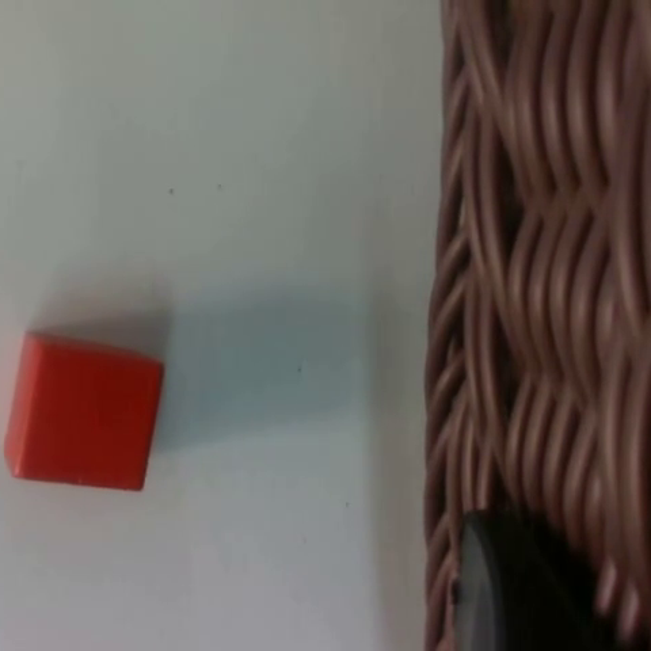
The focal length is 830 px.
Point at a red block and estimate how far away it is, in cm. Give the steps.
Pixel: (83, 411)
Edges: (13, 401), (153, 428)
Size in the image = √((153 - 13)² + (428 - 401)²) = 143 px
Physical size ≈ 3.3 cm
Depth = focal length × physical size / size in the image = 830 × 3.3 / 143 = 19.2 cm
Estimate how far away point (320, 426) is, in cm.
23.0
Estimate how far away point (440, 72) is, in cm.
23.5
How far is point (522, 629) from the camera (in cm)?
11.0
